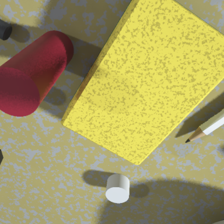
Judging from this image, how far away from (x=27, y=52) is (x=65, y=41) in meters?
0.038

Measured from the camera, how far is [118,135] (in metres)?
0.152

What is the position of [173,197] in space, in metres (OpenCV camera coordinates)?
(0.055, 0.076, 0.220)

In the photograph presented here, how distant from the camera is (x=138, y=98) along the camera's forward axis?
5.42 inches

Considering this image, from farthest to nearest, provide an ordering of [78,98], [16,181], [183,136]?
[16,181] > [183,136] > [78,98]

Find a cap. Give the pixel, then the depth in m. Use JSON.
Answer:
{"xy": [118, 188], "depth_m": 0.199}

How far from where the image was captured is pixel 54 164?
0.698 feet

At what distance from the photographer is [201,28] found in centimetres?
11.6

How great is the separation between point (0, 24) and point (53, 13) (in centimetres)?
3.3

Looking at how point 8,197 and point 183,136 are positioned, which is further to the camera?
point 8,197

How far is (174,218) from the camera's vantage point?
23.5cm

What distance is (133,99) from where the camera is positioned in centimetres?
13.8

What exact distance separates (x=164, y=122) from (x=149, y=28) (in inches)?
2.17

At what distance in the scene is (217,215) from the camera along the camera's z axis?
22.7 cm

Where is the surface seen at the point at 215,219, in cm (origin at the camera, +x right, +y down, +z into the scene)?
(9.6, 10.0, 23.0)

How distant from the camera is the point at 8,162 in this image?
0.218 m

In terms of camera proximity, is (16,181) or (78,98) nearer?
(78,98)

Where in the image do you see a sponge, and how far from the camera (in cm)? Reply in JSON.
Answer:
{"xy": [149, 77], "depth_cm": 13.1}

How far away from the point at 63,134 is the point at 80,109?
5.7cm

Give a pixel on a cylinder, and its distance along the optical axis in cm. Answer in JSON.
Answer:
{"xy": [30, 74], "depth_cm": 10.0}
